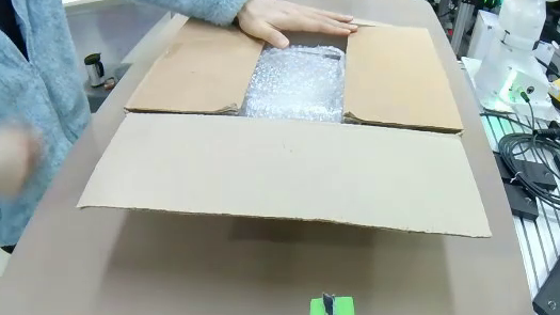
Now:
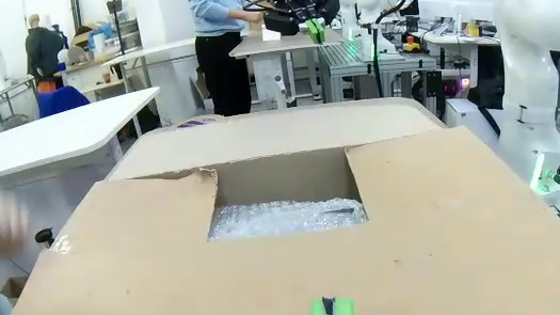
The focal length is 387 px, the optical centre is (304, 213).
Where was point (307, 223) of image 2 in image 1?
[316, 60]
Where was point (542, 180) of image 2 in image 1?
[511, 92]
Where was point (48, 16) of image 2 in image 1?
out of view
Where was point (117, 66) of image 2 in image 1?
out of view
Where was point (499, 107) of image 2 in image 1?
hidden
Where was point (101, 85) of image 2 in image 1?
out of view
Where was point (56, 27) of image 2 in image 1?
out of view
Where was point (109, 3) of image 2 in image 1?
out of view
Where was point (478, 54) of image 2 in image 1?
out of view
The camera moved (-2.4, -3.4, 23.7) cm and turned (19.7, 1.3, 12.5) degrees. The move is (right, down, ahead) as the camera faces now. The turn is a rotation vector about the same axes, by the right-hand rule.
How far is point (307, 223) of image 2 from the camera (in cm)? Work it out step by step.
In image 1: (316, 60)
Lens distortion: too large to triangulate
Depth by eye: about 30.4 cm
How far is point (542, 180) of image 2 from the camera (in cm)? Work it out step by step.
In image 1: (511, 92)
Lens distortion: too large to triangulate
Depth by eye: about 64.9 cm
